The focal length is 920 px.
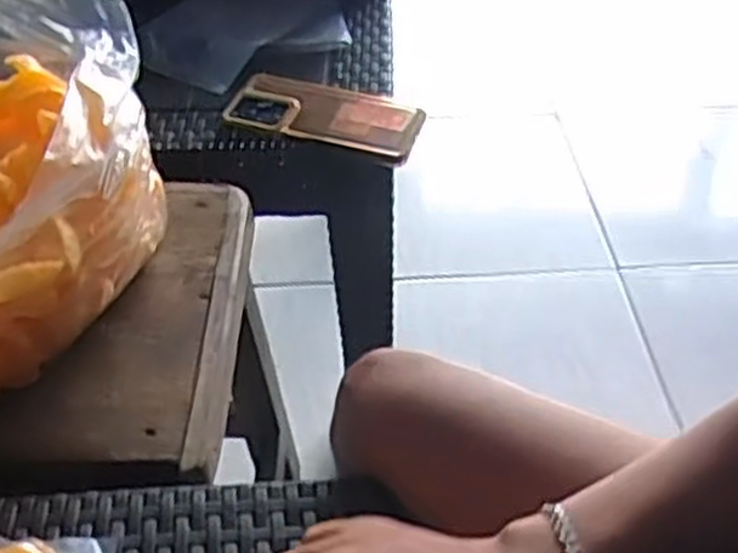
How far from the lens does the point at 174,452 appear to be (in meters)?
0.562

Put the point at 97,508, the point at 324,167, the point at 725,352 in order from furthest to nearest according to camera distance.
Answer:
the point at 725,352 > the point at 324,167 > the point at 97,508

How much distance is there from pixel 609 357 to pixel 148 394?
31.36 inches

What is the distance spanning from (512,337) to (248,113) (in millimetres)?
598

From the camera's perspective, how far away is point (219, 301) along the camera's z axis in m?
0.661

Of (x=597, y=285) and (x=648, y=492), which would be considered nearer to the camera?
(x=648, y=492)

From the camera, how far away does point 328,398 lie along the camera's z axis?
1.148 metres

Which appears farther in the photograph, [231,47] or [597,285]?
[597,285]

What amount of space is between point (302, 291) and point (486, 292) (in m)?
0.256

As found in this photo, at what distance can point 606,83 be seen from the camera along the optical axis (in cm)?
198.3

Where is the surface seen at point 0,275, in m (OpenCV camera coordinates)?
(-0.202, -0.001, 0.503)

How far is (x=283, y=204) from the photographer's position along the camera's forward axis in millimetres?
827

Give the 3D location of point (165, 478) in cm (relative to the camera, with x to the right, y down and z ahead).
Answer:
(-12.0, 11.9, 55.0)

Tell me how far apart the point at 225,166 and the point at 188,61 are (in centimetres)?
13.2

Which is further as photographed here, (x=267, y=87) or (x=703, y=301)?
(x=703, y=301)

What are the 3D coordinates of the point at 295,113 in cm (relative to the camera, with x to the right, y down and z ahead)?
(-6.5, -14.5, 80.3)

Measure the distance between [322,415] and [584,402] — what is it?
1.161ft

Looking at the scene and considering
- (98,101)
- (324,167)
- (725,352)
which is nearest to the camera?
(98,101)

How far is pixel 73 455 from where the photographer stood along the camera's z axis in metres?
0.561

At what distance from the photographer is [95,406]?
584mm

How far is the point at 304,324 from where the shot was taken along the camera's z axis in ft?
4.028

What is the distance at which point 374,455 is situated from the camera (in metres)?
0.544

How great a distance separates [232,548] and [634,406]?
817 mm
